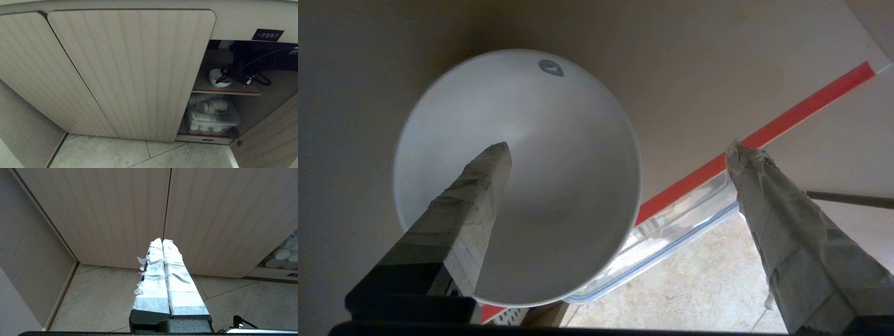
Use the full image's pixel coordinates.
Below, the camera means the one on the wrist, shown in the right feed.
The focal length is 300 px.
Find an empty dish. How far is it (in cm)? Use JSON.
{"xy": [558, 139], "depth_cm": 17.0}
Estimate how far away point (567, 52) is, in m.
0.203
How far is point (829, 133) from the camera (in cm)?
25.4
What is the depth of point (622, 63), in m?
0.199
